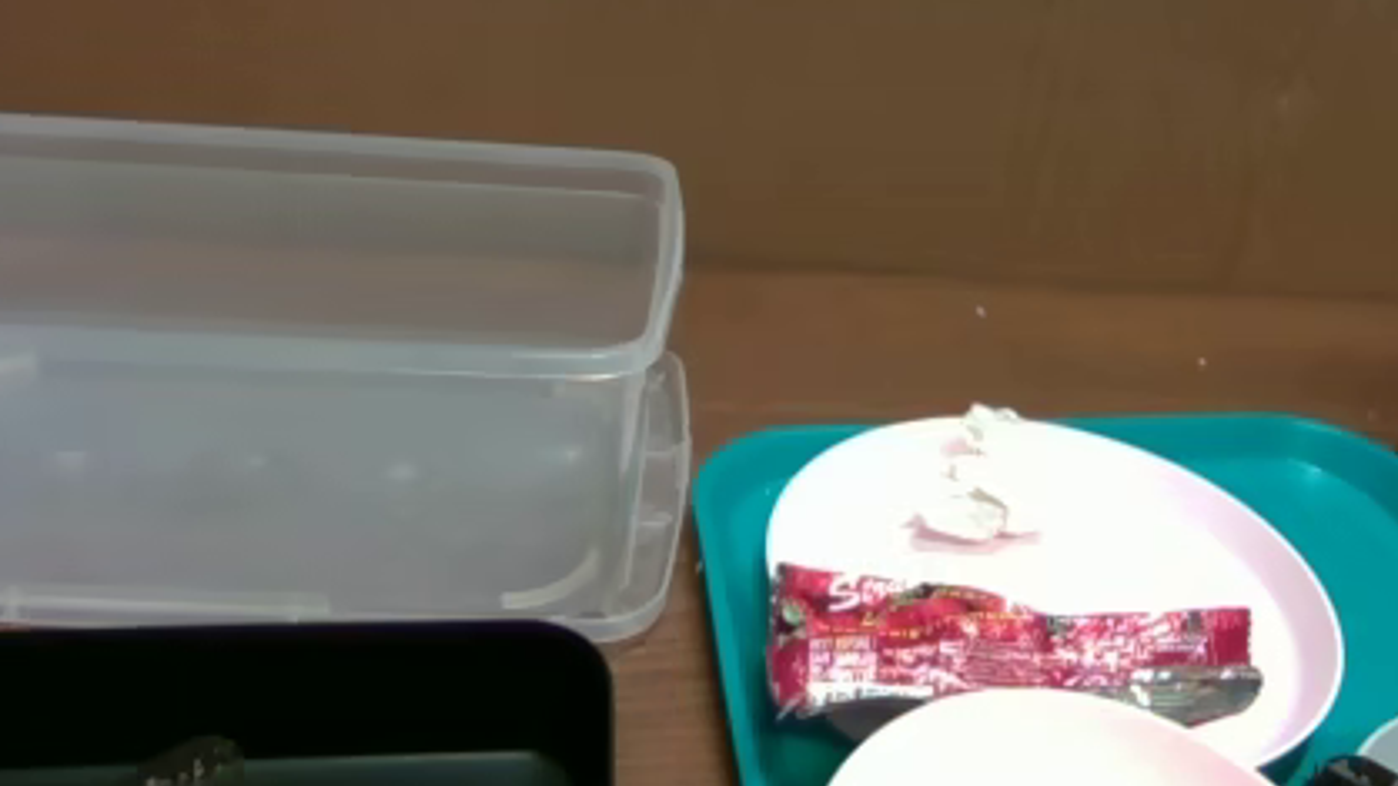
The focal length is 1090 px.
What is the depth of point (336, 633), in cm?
28.4
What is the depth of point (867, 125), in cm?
57.9
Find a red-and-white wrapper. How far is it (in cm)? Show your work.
Position in the image: (881, 640)
Edges: (771, 639), (1249, 651)
Size in pixels = sqrt((1249 - 771)**2 + (651 - 639)**2) = 478 px
True size ~ 13.2 cm
Depth = focal length * true size / size in pixels = 1090 * 13.2 / 478 = 30.1 cm
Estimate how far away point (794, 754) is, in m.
0.306
